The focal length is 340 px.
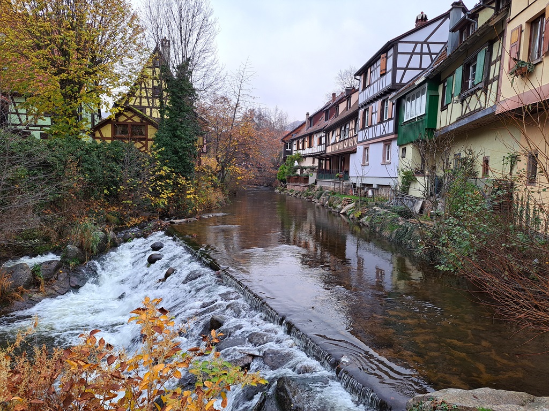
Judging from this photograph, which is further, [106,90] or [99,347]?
[106,90]

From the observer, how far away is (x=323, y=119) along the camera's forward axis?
1750 inches

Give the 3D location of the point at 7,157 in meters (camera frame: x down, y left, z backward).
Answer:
(-1.33, 7.31, -9.39)

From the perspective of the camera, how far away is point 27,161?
35.1 ft

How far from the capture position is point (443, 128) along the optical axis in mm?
14898

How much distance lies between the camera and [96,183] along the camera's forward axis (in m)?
14.0

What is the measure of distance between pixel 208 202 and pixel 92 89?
8682mm

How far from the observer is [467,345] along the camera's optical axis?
5547 mm

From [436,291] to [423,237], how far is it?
2.67 meters

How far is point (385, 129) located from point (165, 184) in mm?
14291

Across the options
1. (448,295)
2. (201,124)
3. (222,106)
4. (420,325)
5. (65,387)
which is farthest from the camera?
(222,106)

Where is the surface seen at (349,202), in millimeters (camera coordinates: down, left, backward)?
(-195, -4993, -22719)

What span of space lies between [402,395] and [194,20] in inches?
903

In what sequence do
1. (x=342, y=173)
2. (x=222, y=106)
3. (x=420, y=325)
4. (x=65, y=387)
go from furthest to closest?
(x=342, y=173), (x=222, y=106), (x=420, y=325), (x=65, y=387)

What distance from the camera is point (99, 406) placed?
2.91 metres

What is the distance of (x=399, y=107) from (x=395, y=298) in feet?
53.2

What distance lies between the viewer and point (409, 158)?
19.3m

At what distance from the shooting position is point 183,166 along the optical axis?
57.8 feet

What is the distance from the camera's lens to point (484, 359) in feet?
16.8

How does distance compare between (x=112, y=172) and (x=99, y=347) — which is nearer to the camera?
(x=99, y=347)

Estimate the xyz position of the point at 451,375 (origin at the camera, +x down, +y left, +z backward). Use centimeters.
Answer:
(233, -241, -467)

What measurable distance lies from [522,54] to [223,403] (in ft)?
37.7

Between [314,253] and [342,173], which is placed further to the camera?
[342,173]
